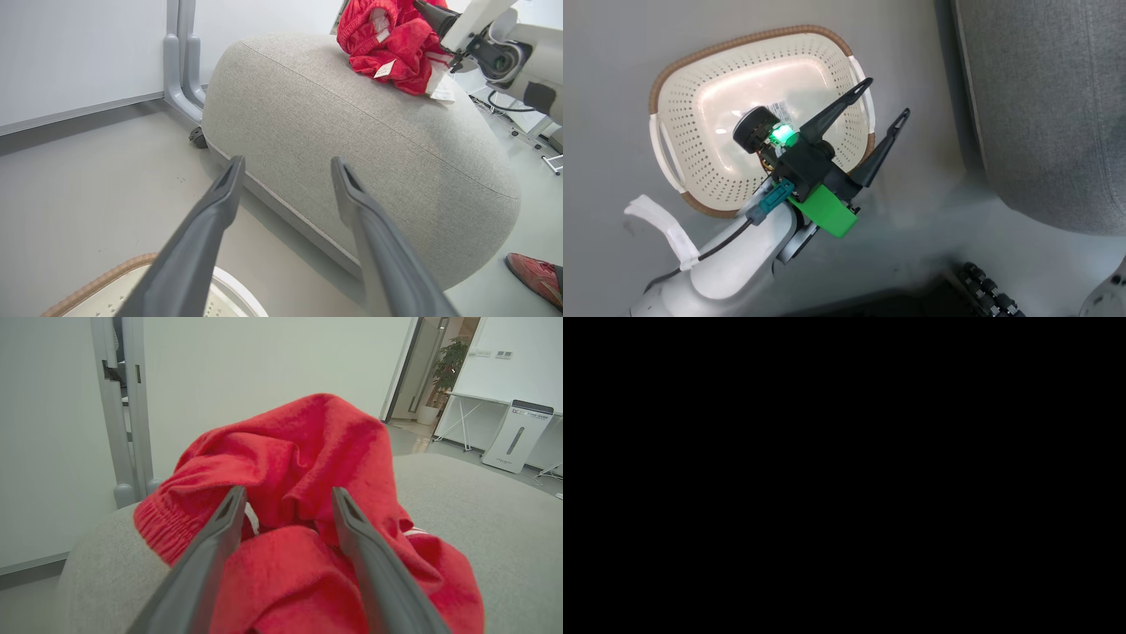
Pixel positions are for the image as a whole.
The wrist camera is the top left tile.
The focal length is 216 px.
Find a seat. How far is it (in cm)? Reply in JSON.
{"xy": [351, 146], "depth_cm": 30.4}
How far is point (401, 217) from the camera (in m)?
0.295
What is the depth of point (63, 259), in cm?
32.2
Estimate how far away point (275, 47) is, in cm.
37.2
